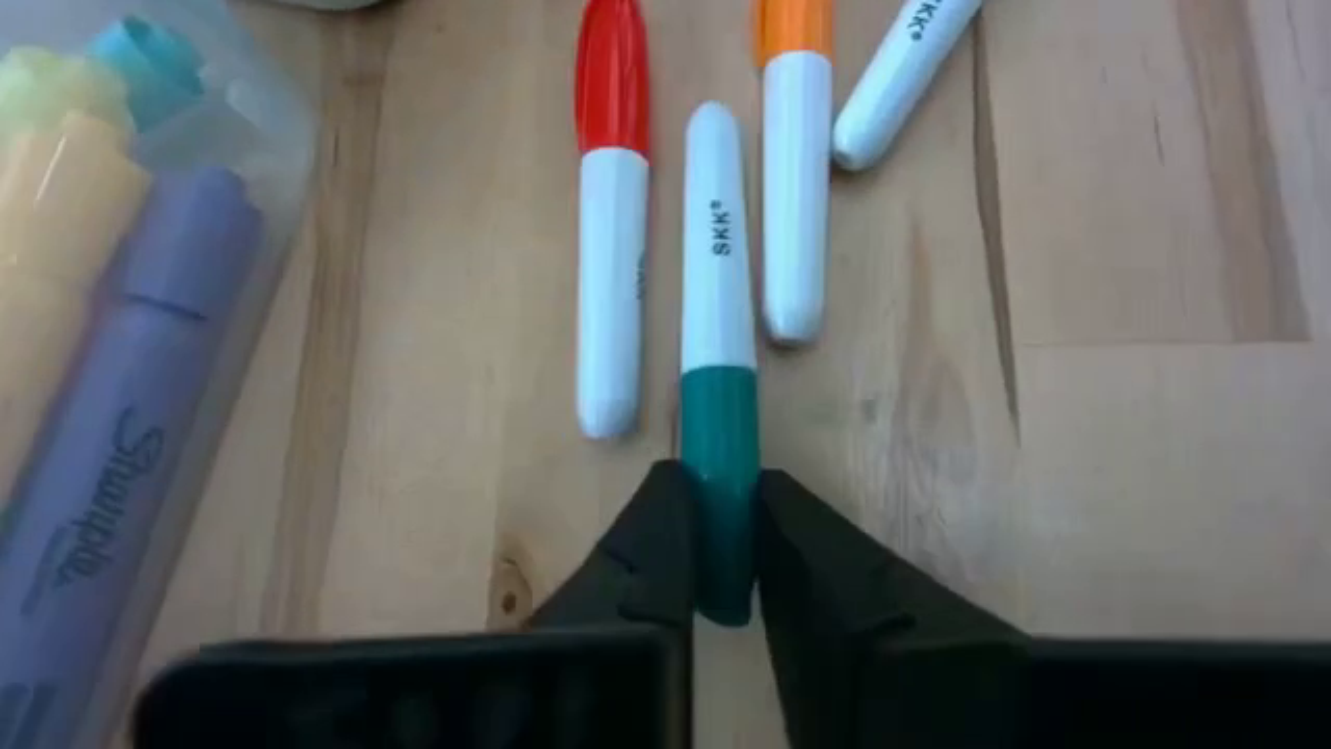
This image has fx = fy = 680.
**After releasing the green-capped marker near [718, 385], which way in the camera image should the wrist move to get to the white marker near [922, 38], left or right?**
Right.

**If you slide a card upward over the picture from the bottom, which of the green-capped marker near [718, 385] or the red-capped marker near [612, 42] disappears later?**
The red-capped marker.

**To crop this photo so the white marker near [922, 38] stays in but the green-capped marker near [718, 385] is cut off, which side should I trim from, right or left?**
Left.

